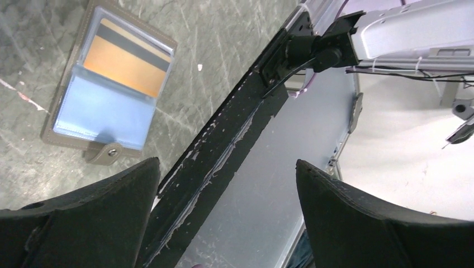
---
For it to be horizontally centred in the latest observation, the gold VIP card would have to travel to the right.
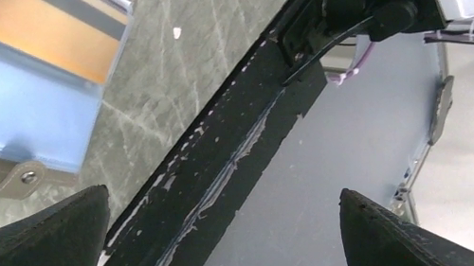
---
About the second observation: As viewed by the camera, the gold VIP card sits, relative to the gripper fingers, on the left.
